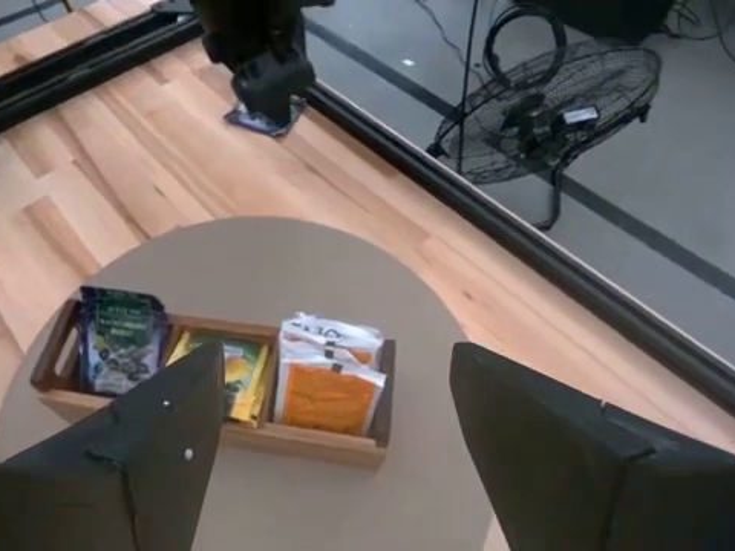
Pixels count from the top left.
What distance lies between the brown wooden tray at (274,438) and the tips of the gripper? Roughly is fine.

23cm

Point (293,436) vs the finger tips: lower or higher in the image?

lower

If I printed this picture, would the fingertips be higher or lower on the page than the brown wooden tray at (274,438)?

higher

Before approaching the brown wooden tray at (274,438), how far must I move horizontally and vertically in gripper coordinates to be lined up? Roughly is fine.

2cm to the left, 16cm down

